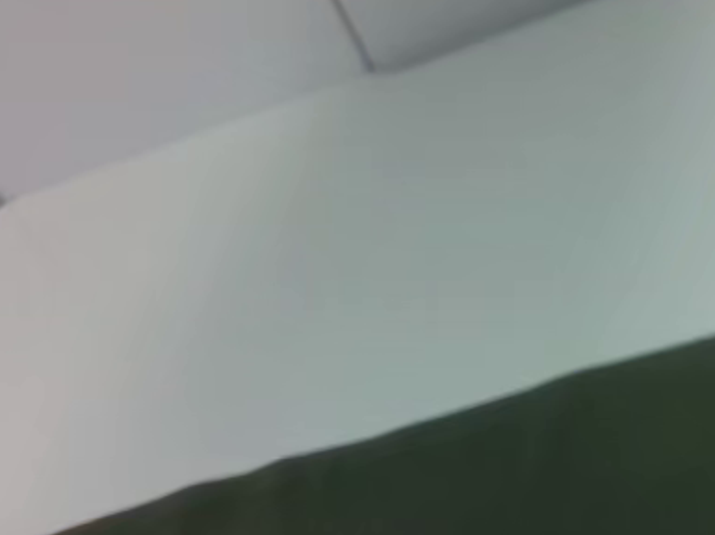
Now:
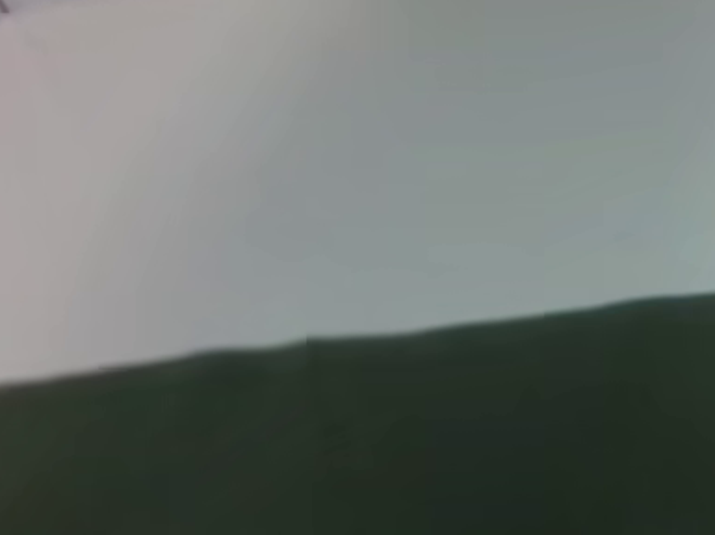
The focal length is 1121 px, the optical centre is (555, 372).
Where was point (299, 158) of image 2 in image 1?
[267, 294]
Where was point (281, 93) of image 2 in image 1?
[248, 237]
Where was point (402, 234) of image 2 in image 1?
[360, 349]
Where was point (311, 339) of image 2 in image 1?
[283, 459]
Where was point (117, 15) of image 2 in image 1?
[101, 190]
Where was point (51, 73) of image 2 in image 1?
[44, 253]
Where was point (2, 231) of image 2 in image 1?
[8, 405]
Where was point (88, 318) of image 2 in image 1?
[86, 473]
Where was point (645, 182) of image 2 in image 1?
[574, 265]
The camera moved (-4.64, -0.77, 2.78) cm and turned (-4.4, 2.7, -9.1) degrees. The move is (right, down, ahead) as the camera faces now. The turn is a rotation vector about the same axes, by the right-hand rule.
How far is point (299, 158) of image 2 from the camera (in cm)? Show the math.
Match in image 1: (267, 294)
Lens distortion: small
Corrected for the turn = (267, 294) rotated by (4.4, -2.7, 9.1) degrees = (230, 156)
Disparity in x = 230 - 299 = -69 px
Pixels from centre = 230 - 555 = -325 px
Depth = (focal length × move right - pixels from centre × move ahead) / disparity = (1121 × (-4.64) - (-325) × 2.78) / (-69) = (-5201.44 - (-903.5)) / (-69) = -4297.94 / (-69) = 62.3 cm
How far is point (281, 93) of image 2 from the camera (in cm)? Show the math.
Match in image 1: (248, 237)
Lens distortion: small
Corrected for the turn = (248, 237) rotated by (4.4, -2.7, 9.1) degrees = (219, 94)
Disparity in x = 219 - 281 = -62 px
Pixels from centre = 219 - 555 = -336 px
Depth = (focal length × move right - pixels from centre × move ahead) / disparity = (1121 × (-4.64) - (-336) × 2.78) / (-62) = (-5201.44 - (-934.08)) / (-62) = -4267.36 / (-62) = 68.8 cm
